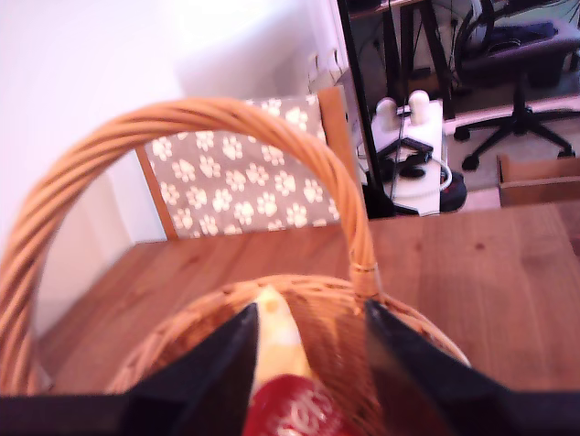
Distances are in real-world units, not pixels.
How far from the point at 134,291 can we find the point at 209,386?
20.15 inches

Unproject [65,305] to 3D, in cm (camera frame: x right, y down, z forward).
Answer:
(-31.0, 12.1, 57.9)

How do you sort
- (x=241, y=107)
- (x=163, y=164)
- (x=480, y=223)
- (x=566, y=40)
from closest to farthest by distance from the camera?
(x=241, y=107)
(x=480, y=223)
(x=163, y=164)
(x=566, y=40)

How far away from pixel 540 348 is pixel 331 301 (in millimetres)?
177

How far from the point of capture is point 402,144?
60.17 inches

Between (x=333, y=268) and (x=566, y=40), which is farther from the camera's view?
(x=566, y=40)

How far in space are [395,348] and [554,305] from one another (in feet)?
1.034

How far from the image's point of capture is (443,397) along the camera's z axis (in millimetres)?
76

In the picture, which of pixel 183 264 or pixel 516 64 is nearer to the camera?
pixel 183 264

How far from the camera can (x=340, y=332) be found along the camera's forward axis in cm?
26.6

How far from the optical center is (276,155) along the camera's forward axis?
21.92 inches

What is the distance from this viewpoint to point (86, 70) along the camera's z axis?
0.630 metres

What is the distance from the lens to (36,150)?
552 millimetres

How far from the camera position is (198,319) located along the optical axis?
0.948 ft

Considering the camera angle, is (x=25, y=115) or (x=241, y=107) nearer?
(x=241, y=107)

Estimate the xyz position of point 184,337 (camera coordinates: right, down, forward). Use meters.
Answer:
(-0.073, 0.082, 0.285)

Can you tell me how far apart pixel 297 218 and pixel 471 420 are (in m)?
0.516

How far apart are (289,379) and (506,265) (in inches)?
10.92

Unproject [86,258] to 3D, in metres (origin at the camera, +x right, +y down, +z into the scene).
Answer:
(-0.298, 0.060, 0.614)

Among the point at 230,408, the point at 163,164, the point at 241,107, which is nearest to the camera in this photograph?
the point at 230,408

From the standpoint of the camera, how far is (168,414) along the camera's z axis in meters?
0.068

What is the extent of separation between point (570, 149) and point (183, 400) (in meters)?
2.156

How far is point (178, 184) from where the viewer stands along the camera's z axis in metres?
0.622
